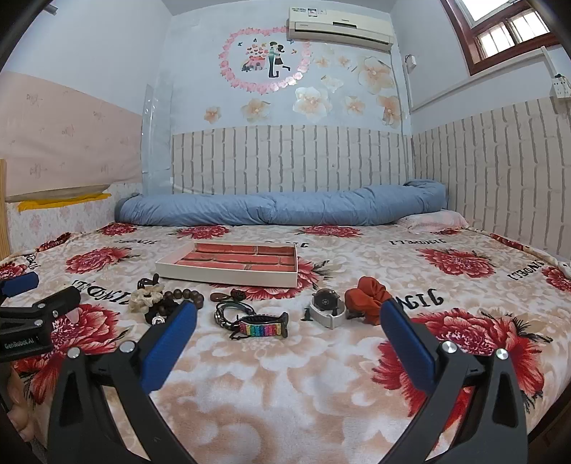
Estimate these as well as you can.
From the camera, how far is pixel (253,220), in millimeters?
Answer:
1104 mm
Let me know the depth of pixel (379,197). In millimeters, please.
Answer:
1094 mm
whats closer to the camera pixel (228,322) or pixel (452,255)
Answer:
Pixel (228,322)
